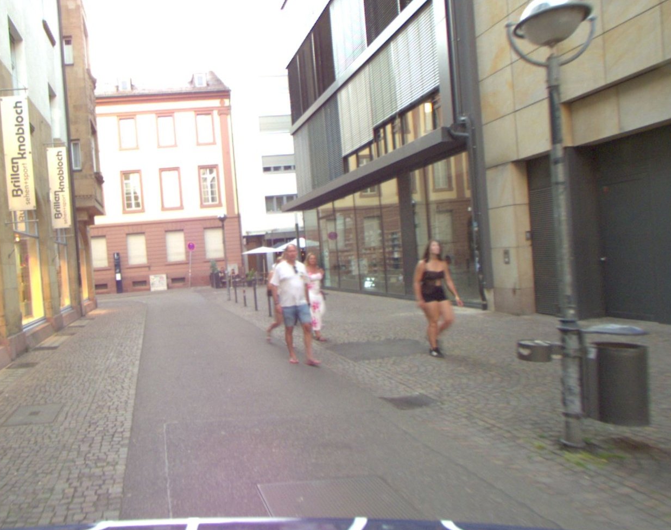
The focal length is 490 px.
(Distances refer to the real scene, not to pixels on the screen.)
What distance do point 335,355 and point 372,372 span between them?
1370 mm

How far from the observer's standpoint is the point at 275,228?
35.4 metres

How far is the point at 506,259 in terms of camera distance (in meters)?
11.6

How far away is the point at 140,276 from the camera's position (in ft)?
105

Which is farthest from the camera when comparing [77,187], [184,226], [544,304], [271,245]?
[271,245]

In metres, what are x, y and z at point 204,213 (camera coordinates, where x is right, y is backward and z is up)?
(-9.32, -33.54, 3.63)

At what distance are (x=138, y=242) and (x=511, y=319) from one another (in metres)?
26.9

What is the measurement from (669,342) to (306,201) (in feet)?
46.7

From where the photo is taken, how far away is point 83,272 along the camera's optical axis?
18514 millimetres

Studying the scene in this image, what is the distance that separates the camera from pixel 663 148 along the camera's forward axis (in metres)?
9.32

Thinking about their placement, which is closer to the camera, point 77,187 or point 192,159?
point 77,187

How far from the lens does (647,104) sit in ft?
29.5

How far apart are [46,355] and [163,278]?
24207 millimetres

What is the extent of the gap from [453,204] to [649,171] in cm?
541

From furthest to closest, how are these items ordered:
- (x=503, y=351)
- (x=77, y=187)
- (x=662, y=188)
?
(x=77, y=187), (x=662, y=188), (x=503, y=351)

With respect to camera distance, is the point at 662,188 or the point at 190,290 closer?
the point at 662,188

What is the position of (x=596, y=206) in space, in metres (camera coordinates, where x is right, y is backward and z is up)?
(4.26, -10.38, 1.03)

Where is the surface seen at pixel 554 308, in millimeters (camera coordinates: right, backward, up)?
(3880, -11060, -847)

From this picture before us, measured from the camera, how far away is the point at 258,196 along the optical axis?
34995 mm

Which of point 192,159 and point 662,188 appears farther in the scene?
point 192,159

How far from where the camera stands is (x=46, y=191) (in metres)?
11.5

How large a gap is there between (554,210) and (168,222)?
2682cm

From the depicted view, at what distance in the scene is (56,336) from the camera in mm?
11111
